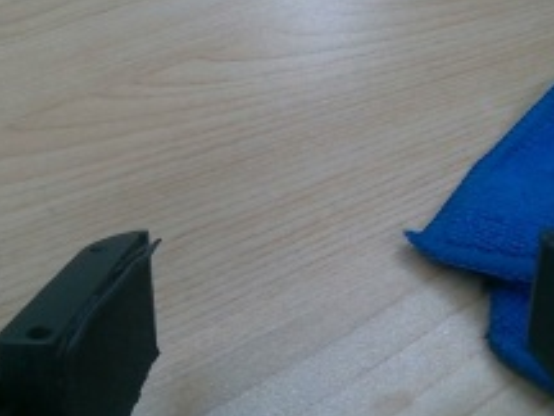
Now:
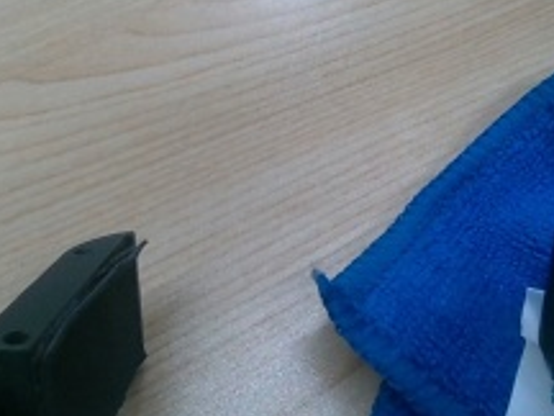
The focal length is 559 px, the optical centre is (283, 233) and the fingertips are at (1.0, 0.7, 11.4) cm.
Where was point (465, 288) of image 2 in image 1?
[527, 202]
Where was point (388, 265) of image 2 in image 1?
[464, 202]
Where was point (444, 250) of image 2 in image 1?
[503, 194]
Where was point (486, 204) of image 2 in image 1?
[531, 162]
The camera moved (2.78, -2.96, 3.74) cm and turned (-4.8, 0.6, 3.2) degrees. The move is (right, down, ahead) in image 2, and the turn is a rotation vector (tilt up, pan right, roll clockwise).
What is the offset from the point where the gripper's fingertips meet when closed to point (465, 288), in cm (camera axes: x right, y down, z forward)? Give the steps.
In image 1: (527, 202)
Lens distortion: small
Without the rotation = (527, 202) rotated by (4.8, -0.6, -3.2) degrees = (519, 141)
Parallax in y = 141 - 288 = -147 px
Pixels from centre = 141 - 233 = -92 px
Depth = (focal length · move down - pixels from centre · move ahead) / parallax = (559 · (-2.96) - (-92) · 3.74) / (-147) = (-1654.64 - (-344.08)) / (-147) = -1310.56 / (-147) = 8.9 cm
Right of the camera = (x - centre x) · depth / focal length = (465 - 283) · 8.9 / 559 = 2.9 cm
Down from the camera = (y - centre y) · depth / focal length = (288 - 233) · 8.9 / 559 = 0.9 cm
From the fingertips = (right, down, depth) - fingertips = (2.9, 0.9, 8.9) - (1.0, 0.7, 11.4) = (1.9, 0.2, -2.5) cm
Between the fingers? yes
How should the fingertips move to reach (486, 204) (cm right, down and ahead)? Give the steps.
In image 1: (531, 162)
Lens distortion: small
Without the rotation = (531, 162) rotated by (4.8, -0.6, -3.2) degrees = (522, 100)
Parallax in y = 100 - 204 = -104 px
Pixels from centre = 100 - 233 = -133 px
Depth = (focal length · move down - pixels from centre · move ahead) / parallax = (559 · (-2.96) - (-133) · 3.74) / (-104) = (-1654.64 - (-497.42)) / (-104) = -1157.22 / (-104) = 11.1 cm
Right of the camera = (x - centre x) · depth / focal length = (486 - 283) · 11.1 / 559 = 4.0 cm
Down from the camera = (y - centre y) · depth / focal length = (204 - 233) · 11.1 / 559 = -0.6 cm
From the fingertips = (right, down, depth) - fingertips = (4.0, -0.6, 11.1) - (1.0, 0.7, 11.4) = (3.0, -1.3, -0.3) cm
Between the fingers? maybe
